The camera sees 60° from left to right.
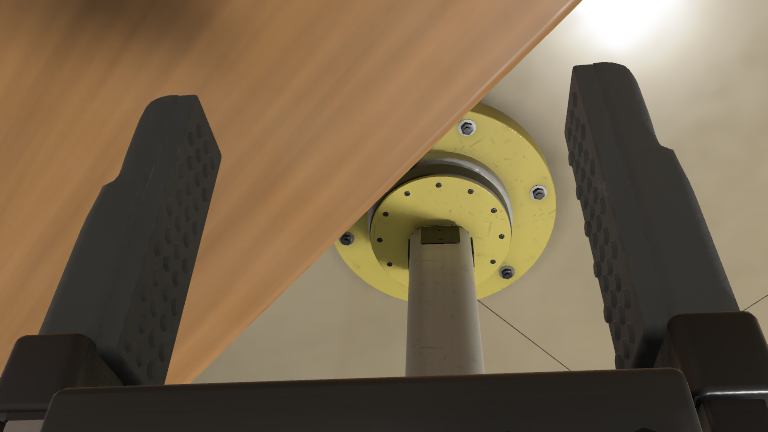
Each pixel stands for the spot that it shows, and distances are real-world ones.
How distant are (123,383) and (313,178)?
0.125 metres

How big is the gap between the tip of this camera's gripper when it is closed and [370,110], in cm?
7.4

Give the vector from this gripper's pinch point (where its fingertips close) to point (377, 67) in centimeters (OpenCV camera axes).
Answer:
(-0.2, -2.3, 6.6)

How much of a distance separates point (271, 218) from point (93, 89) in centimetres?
6.8

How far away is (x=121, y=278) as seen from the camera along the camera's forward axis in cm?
9.8

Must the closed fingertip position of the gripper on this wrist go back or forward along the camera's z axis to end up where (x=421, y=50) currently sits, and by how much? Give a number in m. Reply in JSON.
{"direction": "forward", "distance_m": 0.063}

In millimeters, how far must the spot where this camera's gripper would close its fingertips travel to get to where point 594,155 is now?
42

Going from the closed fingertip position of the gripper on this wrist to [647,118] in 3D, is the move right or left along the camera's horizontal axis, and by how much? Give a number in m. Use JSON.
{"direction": "right", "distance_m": 0.043}

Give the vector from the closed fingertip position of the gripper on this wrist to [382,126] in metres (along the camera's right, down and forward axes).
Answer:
(-0.001, -0.008, 0.076)

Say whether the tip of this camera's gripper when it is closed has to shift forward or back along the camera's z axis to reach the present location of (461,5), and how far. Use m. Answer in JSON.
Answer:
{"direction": "forward", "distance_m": 0.055}

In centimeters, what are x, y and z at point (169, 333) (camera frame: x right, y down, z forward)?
(-3.5, 1.9, 10.7)

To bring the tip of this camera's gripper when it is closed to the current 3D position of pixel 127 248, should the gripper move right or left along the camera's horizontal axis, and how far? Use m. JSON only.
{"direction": "left", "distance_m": 0.039}

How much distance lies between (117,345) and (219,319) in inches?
6.36

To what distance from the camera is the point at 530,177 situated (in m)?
1.000

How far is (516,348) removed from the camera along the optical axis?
123.9 centimetres

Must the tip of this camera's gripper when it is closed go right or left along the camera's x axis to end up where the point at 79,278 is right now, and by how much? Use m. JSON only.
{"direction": "left", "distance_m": 0.045}

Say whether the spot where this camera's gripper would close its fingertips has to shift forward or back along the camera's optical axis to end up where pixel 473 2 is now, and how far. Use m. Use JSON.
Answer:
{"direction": "forward", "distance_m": 0.055}

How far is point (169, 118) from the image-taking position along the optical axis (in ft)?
0.396

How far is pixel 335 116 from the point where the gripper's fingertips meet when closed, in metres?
0.077

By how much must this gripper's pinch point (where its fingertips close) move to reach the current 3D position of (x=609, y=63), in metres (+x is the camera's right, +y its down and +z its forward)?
(0.039, -0.007, -0.012)
